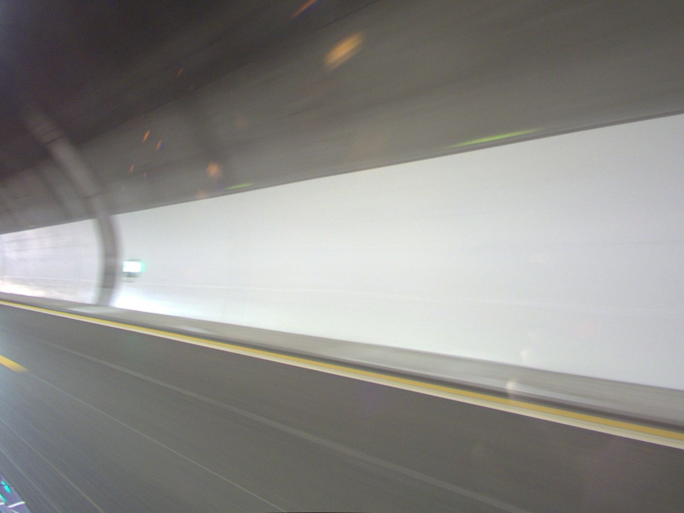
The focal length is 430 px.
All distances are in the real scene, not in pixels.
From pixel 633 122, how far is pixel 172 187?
32.4ft

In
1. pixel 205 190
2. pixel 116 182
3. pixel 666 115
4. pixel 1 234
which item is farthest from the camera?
pixel 1 234

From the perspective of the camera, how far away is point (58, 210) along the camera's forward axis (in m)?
16.2

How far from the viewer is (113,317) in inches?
440

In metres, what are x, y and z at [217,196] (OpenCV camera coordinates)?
(-3.02, -1.42, 10.16)

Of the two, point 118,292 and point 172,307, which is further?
point 118,292

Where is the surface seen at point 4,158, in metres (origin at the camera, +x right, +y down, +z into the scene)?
(-12.94, -3.66, 15.65)

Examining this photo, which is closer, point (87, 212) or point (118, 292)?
point (118, 292)

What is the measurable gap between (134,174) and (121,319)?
13.1 feet

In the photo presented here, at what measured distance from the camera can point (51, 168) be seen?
14.4 m

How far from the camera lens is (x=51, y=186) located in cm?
1524

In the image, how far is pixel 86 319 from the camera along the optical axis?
11.1 m

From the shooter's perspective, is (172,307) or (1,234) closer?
(172,307)

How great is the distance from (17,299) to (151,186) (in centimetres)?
1118

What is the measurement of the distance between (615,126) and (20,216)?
22.5 meters

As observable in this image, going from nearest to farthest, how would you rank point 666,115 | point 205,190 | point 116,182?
point 666,115 < point 205,190 < point 116,182

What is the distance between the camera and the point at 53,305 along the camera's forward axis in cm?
1477

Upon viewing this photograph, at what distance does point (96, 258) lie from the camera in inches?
593

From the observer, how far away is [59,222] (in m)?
16.6

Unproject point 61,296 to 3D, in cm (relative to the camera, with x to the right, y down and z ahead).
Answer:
(-1133, 155, 1664)

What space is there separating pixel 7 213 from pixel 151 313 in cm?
1319

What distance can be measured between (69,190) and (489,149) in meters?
14.4

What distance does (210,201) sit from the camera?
10.4 meters
